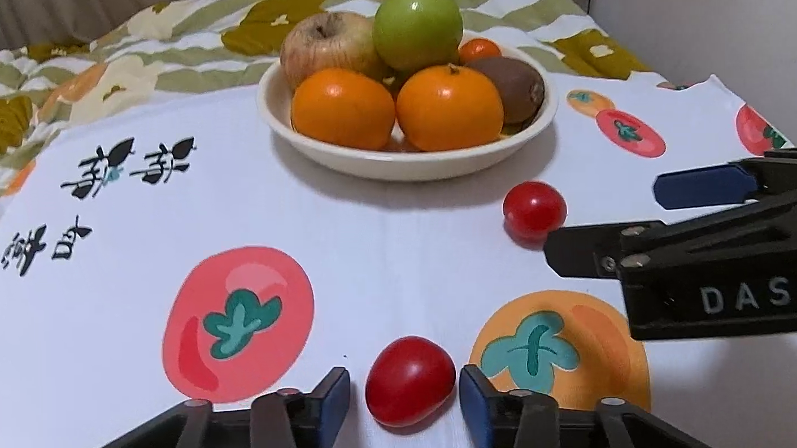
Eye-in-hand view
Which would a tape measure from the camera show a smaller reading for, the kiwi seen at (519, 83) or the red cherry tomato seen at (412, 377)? the red cherry tomato
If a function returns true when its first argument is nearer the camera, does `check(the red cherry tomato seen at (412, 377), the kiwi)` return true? yes
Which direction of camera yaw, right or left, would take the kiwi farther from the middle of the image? left
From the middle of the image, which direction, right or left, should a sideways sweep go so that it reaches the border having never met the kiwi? left
